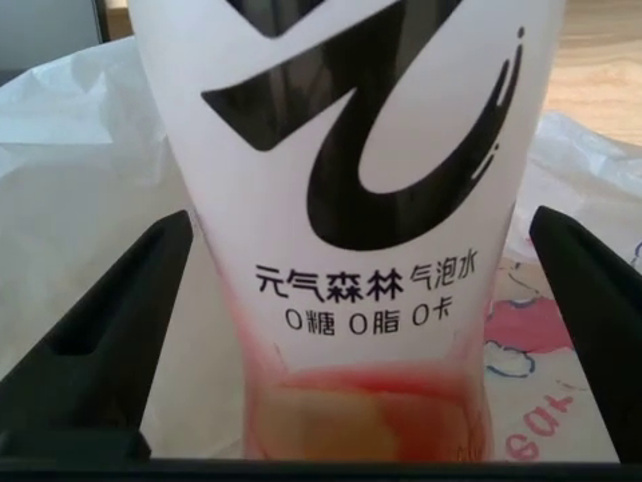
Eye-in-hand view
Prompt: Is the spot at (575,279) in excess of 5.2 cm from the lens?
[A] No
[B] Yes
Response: [B]

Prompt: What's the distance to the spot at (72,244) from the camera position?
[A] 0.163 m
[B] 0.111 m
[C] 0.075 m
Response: [B]

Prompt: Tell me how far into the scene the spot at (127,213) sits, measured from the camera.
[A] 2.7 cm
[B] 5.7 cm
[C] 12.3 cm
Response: [C]

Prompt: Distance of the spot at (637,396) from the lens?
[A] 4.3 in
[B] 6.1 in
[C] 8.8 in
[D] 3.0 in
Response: [D]

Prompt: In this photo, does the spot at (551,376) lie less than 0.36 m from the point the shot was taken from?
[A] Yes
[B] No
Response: [A]

